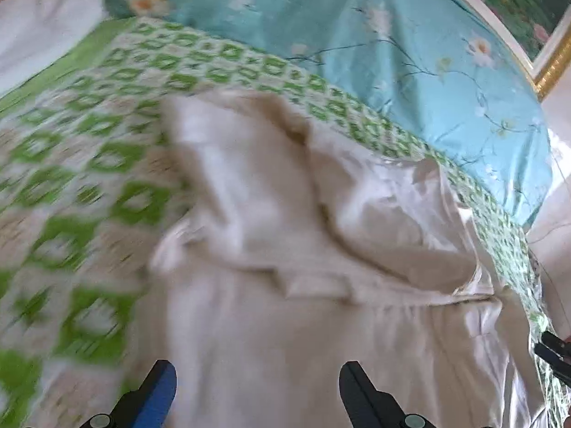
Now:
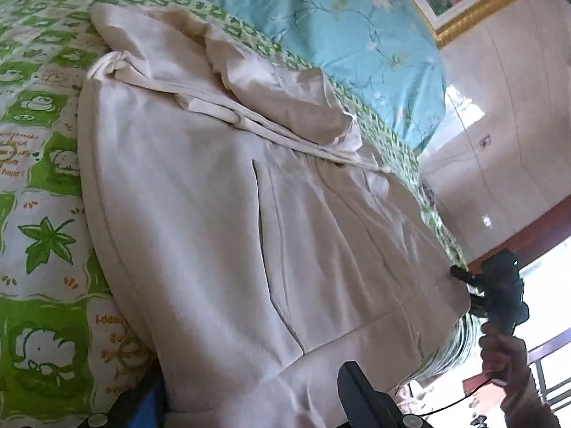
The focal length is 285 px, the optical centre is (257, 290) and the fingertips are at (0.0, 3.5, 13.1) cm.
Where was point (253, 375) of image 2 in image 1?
out of view
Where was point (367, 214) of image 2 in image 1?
[473, 380]
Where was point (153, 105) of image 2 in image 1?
[244, 299]
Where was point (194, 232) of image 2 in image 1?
out of view
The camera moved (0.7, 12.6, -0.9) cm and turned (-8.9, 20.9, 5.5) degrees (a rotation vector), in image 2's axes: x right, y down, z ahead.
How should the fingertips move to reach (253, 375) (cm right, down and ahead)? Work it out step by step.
In image 1: out of view, so can't triangulate
Depth: about 11.9 cm
Right of the camera: about -0.1 cm
Down from the camera: about 3.7 cm
Offset = (right, down, depth) - fingertips = (-0.1, 3.7, 11.9) - (0.0, 3.5, 13.1) = (-0.1, 0.2, -1.2) cm
Would closing now pinch that exact spot? yes
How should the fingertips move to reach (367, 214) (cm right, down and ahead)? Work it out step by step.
In image 1: (473, 380)
Lens distortion: too large to triangulate
Depth: about 30.6 cm
Right of the camera: about 12.8 cm
Down from the camera: about -8.9 cm
Offset = (right, down, depth) - fingertips = (12.8, -8.9, 30.6) - (0.0, 3.5, 13.1) = (12.8, -12.4, 17.5) cm
Would closing now pinch that exact spot? no
